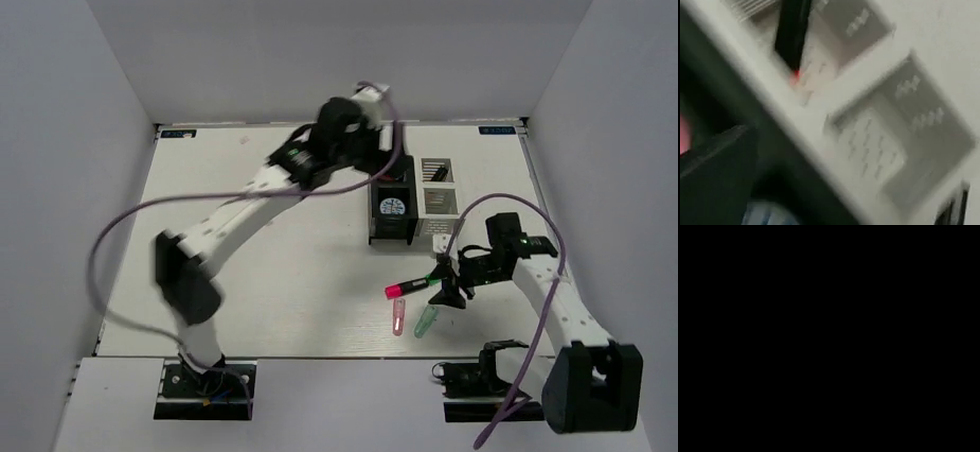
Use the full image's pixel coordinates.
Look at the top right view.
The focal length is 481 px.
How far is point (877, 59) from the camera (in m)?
0.294
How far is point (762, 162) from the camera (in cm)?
25.3
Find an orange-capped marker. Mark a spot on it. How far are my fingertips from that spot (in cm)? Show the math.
Where the fingertips would meet: at (885, 138), depth ≈ 14.9 cm
Orange-capped marker: at (792, 21), depth ≈ 34.1 cm
Forward = object depth − fingertip depth = 34.1 − 14.9 = 19.2 cm
Right of the fingertips ≈ -7.3 cm
Down from the fingertips ≈ -6.2 cm
Straight-line distance = √(forward² + right² + down²) = √(19.2² + (-7.3)² + (-6.2)²) = 21.5 cm
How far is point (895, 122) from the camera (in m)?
0.416
